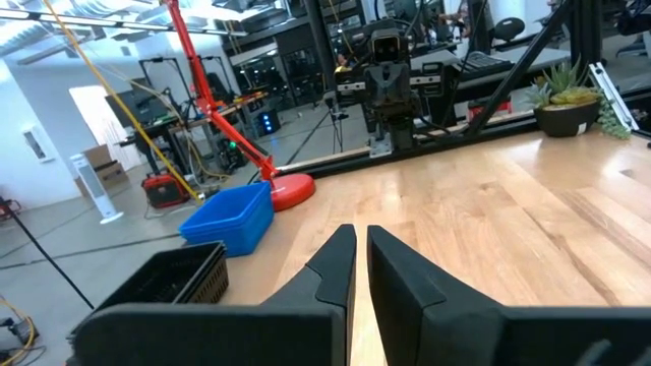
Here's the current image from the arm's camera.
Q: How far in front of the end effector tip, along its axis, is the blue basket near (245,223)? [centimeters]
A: 36.0 centimeters
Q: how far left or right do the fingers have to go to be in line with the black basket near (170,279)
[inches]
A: 9.2 inches left
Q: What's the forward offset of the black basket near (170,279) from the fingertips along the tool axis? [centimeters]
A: 29.3 centimeters
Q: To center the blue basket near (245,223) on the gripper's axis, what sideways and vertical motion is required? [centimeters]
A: 13.9 centimeters left and 17.1 centimeters down
